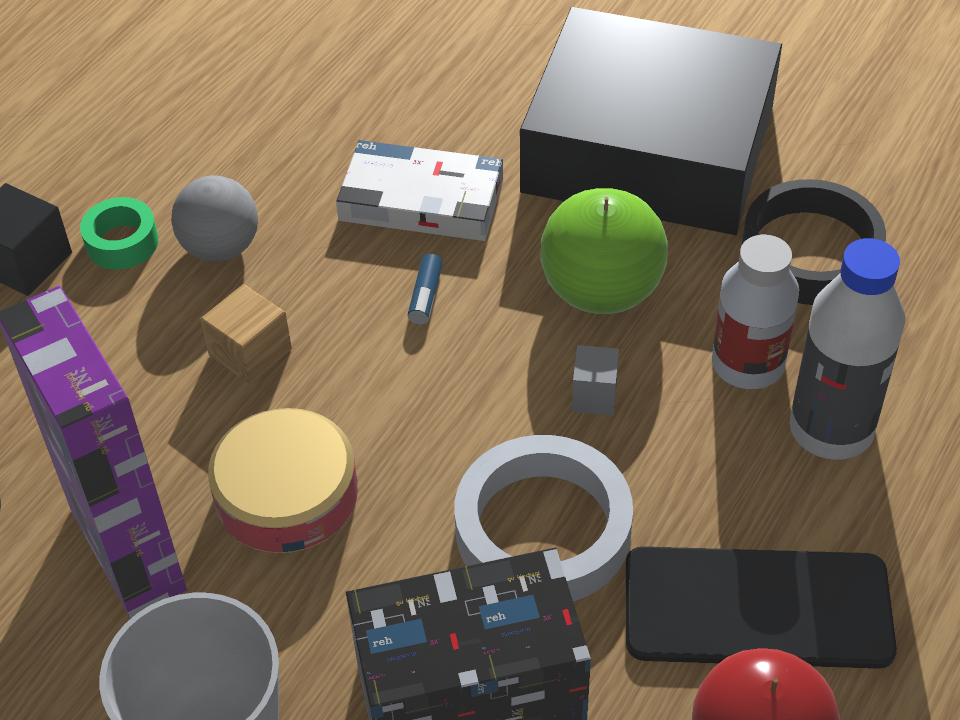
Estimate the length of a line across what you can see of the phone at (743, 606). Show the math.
Physical span ~ 14.7 cm
Opposite edges: (626, 603), (891, 611)
Apparent span = sqrt((891 - 626)**2 + (611 - 603)**2) = 265 px
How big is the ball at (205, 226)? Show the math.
Physical span ~ 5.5 cm
Opposite edges: (184, 248), (244, 188)
Apparent span = sqrt((244 - 184)**2 + (248 - 188)**2) = 85 px
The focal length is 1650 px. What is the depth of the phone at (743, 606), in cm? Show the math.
Distance = focal length * physical span / apparent span = 1650 * 14.7 / 265 = 91.5 cm
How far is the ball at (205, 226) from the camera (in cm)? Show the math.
Distance = focal length * physical span / apparent span = 1650 * 5.5 / 85 = 106.8 cm
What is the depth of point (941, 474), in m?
0.98
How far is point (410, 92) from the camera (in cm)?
120.9
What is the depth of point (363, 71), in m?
1.23
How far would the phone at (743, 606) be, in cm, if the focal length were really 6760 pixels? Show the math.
Distance = focal length * physical span / apparent span = 6760 * 14.7 / 265 = 375.0 cm
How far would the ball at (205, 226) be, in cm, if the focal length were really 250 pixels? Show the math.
Distance = focal length * physical span / apparent span = 250 * 5.5 / 85 = 16.2 cm
